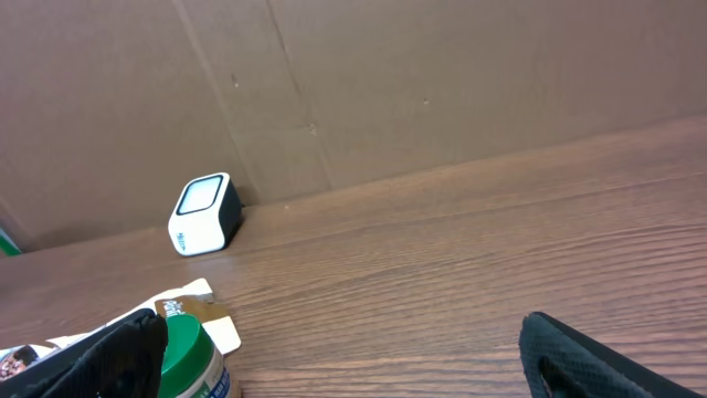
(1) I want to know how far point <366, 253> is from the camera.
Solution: Maybe 44.6cm.
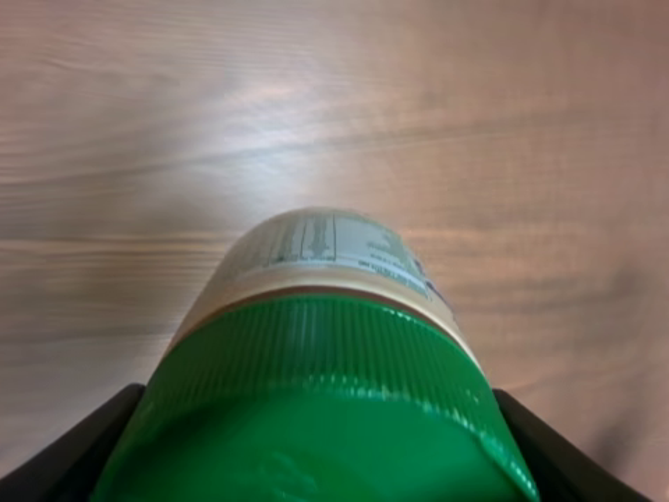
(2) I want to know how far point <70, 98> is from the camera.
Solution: Maybe 32.1cm.
